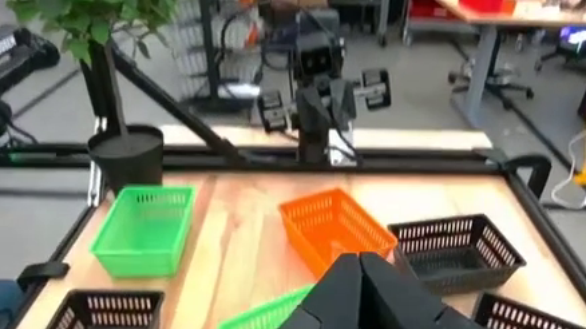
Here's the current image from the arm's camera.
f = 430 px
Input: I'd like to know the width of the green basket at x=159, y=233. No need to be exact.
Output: About 12cm.
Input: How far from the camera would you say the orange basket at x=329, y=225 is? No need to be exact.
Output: The orange basket at x=329, y=225 sits about 68cm away.
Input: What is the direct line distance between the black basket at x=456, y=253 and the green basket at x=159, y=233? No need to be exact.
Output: About 44cm apart.
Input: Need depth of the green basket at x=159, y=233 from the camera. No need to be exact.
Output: The depth is 66cm.
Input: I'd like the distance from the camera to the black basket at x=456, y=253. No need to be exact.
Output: 63cm.
